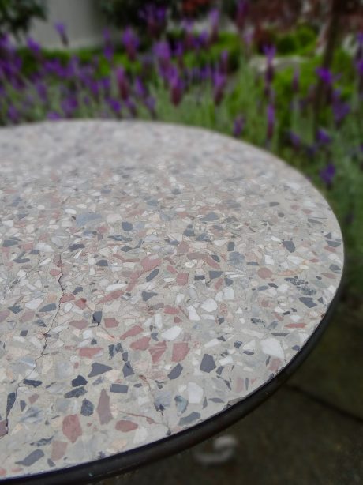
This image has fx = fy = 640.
How long is it, the purple flower spike @ (269, 66)?
a) 67 mm
b) 146 mm
c) 31 mm
d) 14 mm
-> a
Is the purple flower spike @ (269, 66) nearer the camera than the dark stone chip @ (31, 458), or is it the reverse?
a) the purple flower spike
b) the dark stone chip
-> b
How far is it from the pink stone chip @ (104, 407) over to the purple flower spike @ (269, 66)?
a) 340 mm
b) 646 mm
-> b
What's the camera's distance to the pink stone chip @ (104, 407)?
a) 208 mm
b) 356 mm
c) 610 mm
-> b
